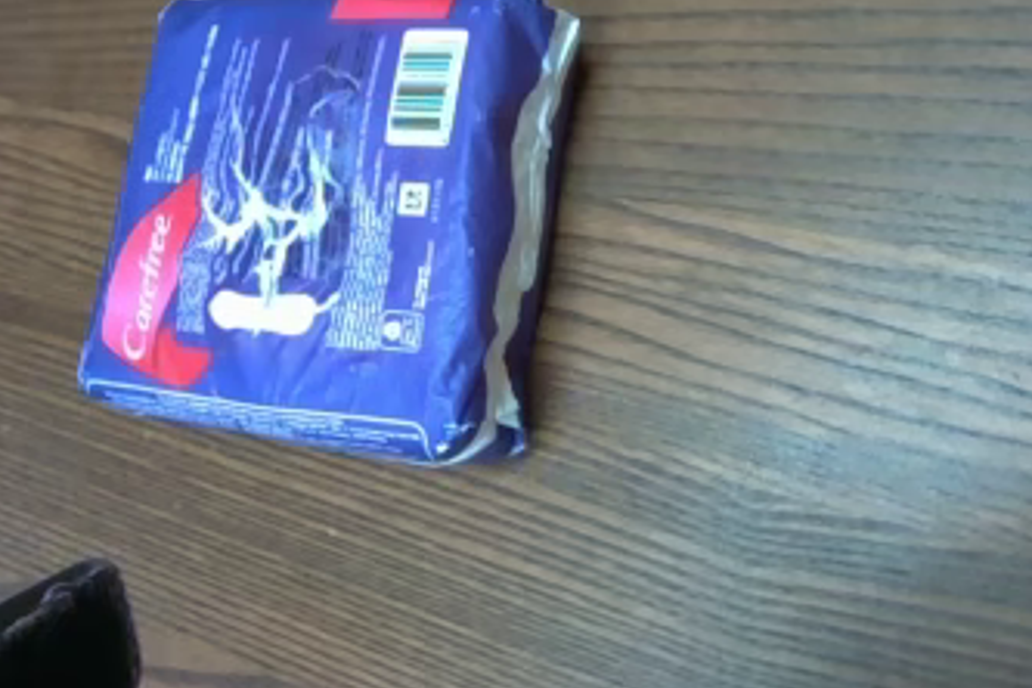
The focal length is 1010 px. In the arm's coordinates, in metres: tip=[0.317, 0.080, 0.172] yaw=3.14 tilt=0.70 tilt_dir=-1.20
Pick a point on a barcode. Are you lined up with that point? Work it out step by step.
Barcode: pixel (432, 48)
Spot straight below the gripper: (820, 524)
Gap right in the image ≈ -0.091 m
Gap up in the image ≈ 0.123 m
Image right, in the arm's axes = (cos(yaw), sin(yaw)) = (cos(3.14), sin(3.14)) = (-1.000, 0.002)
Image up, in the arm's axes = (-sin(yaw), cos(yaw)) = (-0.002, -1.000)
Move = gap right × image right + gap up × image up = -0.091 × (-1.000, 0.002) + 0.123 × (-0.002, -1.000) = (0.091, -0.123) m
Target = tip + move = (0.317, 0.080) + (0.091, -0.123) = (0.408, -0.043) m
Distance to move = √(0.091² + (-0.123)²) = 0.153 m
Lined up (within 0.02 m)? 0.153 ≥ 0.02, so no
